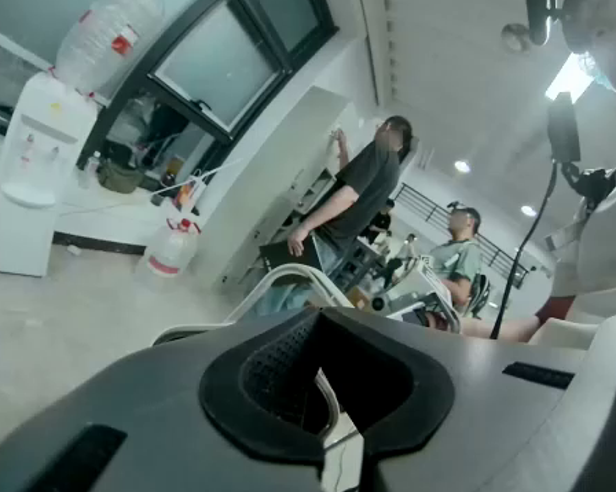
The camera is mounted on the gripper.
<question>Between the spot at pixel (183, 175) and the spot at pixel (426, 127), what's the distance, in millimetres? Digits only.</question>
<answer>3130</answer>
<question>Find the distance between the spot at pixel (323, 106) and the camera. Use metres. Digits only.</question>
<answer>1.335</answer>
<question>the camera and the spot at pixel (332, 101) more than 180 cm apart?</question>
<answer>no</answer>
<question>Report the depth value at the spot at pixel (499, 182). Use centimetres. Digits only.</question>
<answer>224.9</answer>
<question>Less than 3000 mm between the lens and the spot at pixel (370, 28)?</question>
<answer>yes</answer>
